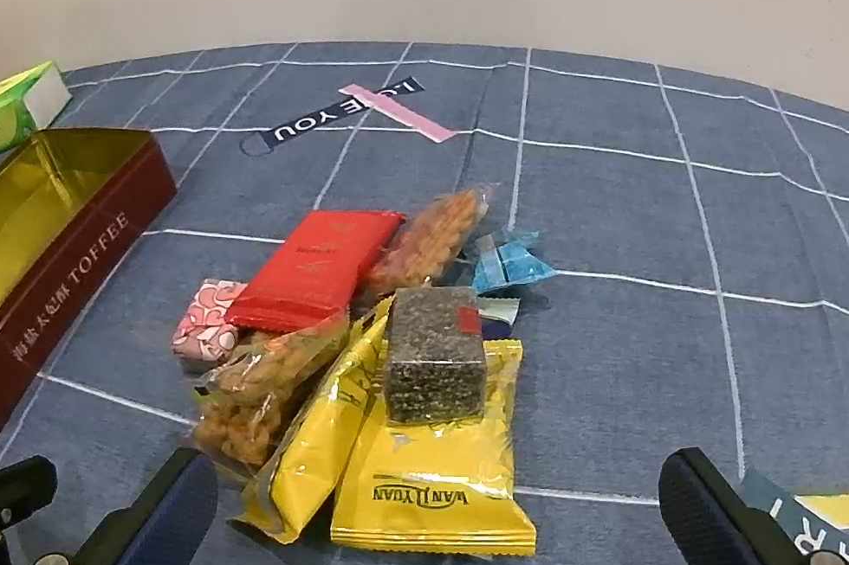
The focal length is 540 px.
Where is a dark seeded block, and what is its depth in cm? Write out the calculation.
Pixel: (432, 373)
Opposite edges: (387, 355), (484, 355)
Apparent span = 484 - 387 = 97 px
True span ≈ 3.4 cm
Distance from the camera = focal length · true span / apparent span = 540 · 3.4 / 97 = 18.9 cm
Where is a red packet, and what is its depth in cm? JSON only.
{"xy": [307, 283], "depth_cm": 25.4}
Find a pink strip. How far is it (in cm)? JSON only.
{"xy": [370, 99], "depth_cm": 42.1}
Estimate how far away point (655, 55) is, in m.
0.454
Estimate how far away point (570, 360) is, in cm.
25.2
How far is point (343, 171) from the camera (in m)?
0.357
